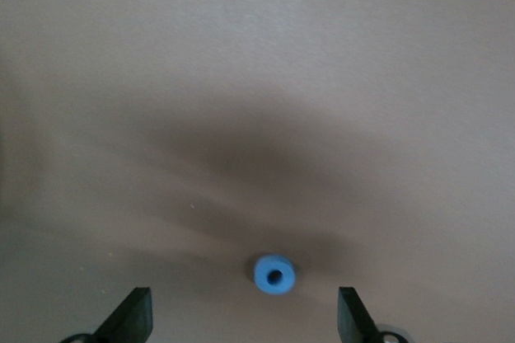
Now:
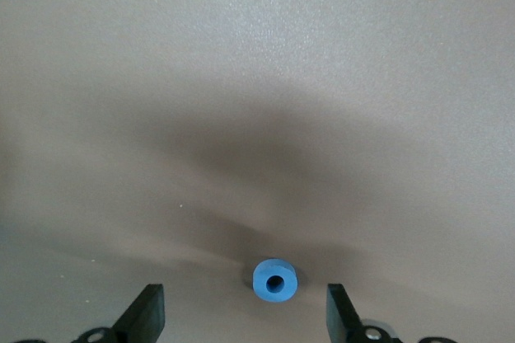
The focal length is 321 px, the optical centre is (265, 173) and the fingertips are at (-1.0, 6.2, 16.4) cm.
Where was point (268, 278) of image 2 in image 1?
[269, 272]
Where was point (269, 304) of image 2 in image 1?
[270, 296]
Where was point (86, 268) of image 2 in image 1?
[103, 261]
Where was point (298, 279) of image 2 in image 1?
[296, 273]
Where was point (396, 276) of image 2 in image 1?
[387, 271]
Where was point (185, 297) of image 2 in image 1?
[190, 289]
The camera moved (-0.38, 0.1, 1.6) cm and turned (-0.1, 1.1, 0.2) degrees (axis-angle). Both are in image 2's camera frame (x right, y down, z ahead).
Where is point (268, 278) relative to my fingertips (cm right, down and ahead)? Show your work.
In image 1: (269, 272)
Lens distortion: small
Corrected for the turn = (269, 272) rotated by (0.1, -1.1, -0.2) degrees = (263, 271)
Disparity in y = 271 - 278 = -7 px, too small to triangulate
Estimated depth ≈ 18.1 cm
Right of the camera = (x - centre x) · depth / focal length = (268 - 265) · 18.1 / 321 = 0.2 cm
Down from the camera = (y - centre y) · depth / focal length = (278 - 173) · 18.1 / 321 = 5.9 cm
From the fingertips = (right, down, depth) - fingertips = (0.2, 5.9, 18.1) - (-1.0, 6.2, 16.4) = (1.2, -0.3, 1.7) cm
Between the fingers? no
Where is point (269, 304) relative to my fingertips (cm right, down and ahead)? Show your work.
In image 1: (270, 296)
Lens distortion: small
Corrected for the turn = (270, 296) rotated by (0.1, -1.1, -0.2) degrees = (264, 295)
Disparity in y = 295 - 304 = -9 px, too small to triangulate
Estimated depth ≈ 19.3 cm
Right of the camera = (x - centre x) · depth / focal length = (269 - 265) · 19.3 / 321 = 0.2 cm
Down from the camera = (y - centre y) · depth / focal length = (304 - 173) · 19.3 / 321 = 7.9 cm
From the fingertips = (right, down, depth) - fingertips = (0.2, 7.9, 19.3) - (-1.0, 6.2, 16.4) = (1.2, 1.7, 2.9) cm
Between the fingers? no
